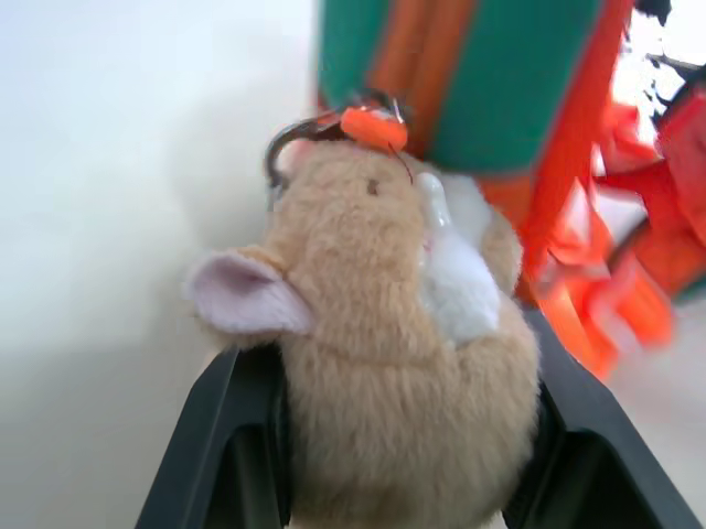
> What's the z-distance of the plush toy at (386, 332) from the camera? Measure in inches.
2.4
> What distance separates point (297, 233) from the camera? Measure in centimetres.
7.2
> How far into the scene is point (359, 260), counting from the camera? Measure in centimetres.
6.6
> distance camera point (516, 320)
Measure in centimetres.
6.7
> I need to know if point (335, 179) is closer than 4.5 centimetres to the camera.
No
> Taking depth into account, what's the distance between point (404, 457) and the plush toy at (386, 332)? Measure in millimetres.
18
